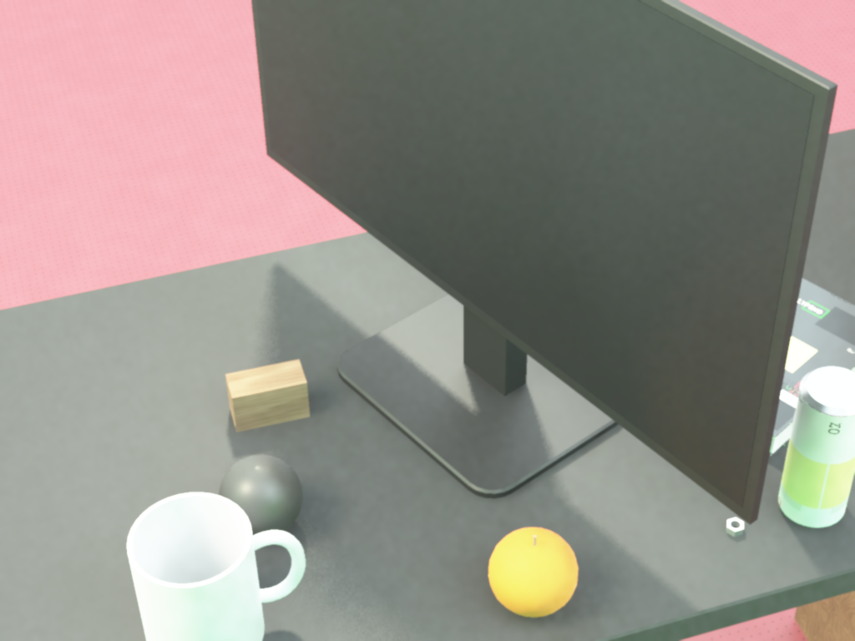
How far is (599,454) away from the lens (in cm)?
132.9

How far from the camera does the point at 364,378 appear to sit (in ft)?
4.554

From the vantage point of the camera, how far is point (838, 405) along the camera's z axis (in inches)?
46.42

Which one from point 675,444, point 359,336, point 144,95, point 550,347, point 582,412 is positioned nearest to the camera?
point 675,444

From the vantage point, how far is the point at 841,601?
6.963 ft

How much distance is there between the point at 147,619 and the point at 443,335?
1.350ft

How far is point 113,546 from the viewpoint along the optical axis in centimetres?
126.2

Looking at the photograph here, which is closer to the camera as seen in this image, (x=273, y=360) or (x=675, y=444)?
(x=675, y=444)

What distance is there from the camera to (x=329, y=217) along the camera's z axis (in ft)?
9.857

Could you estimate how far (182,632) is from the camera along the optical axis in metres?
1.127

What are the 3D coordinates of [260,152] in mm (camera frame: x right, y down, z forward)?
(-333, -336, 3167)

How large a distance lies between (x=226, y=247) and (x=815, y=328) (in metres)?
1.699

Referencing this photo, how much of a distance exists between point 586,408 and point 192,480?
33.9 centimetres

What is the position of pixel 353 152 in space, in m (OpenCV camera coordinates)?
(-0.064, -0.145, 1.368)

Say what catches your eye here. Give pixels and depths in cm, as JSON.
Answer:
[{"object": "ball", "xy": [264, 492], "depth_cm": 122.2}, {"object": "block", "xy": [268, 395], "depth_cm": 133.8}]

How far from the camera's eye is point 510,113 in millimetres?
1158

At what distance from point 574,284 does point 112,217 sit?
1964mm

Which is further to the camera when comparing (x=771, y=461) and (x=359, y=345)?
(x=359, y=345)
